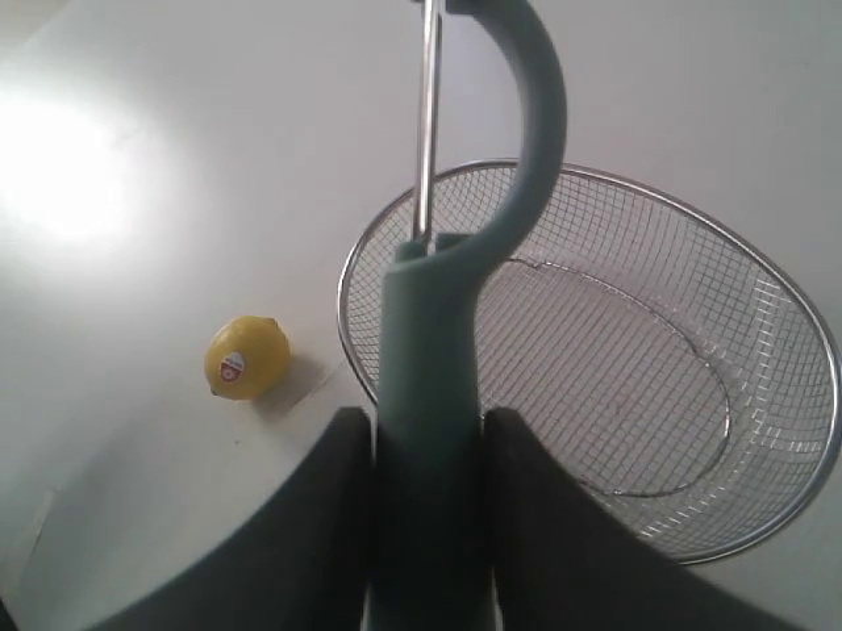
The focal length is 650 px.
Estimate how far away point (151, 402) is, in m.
0.528
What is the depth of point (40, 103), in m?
0.852
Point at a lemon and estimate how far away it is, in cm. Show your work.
Pixel: (246, 358)
Opposite edges: (205, 357), (290, 357)
Apparent size = 290 − 205 = 85 px
Physical size ≈ 5.9 cm
Distance = focal length × physical size ÷ apparent size = 650 × 5.9 ÷ 85 = 45.1 cm
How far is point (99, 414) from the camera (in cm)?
54.0
